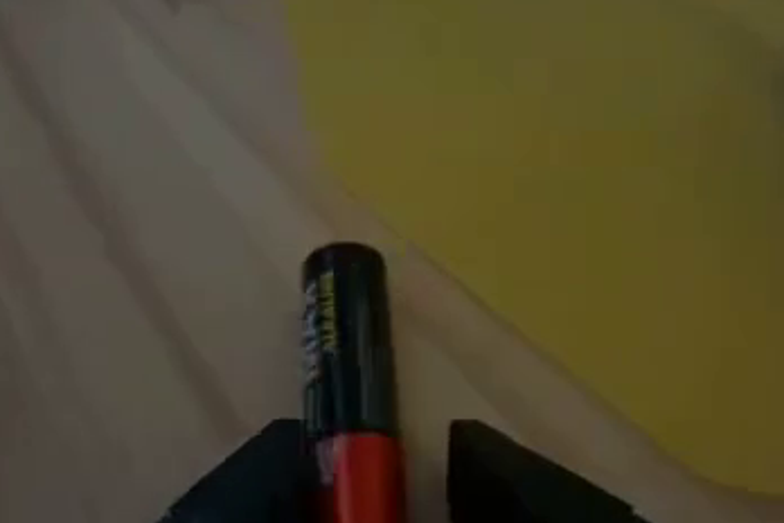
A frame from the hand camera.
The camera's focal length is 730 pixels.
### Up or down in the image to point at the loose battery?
Up

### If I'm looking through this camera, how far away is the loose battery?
101 mm

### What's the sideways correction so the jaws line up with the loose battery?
5 mm to the left

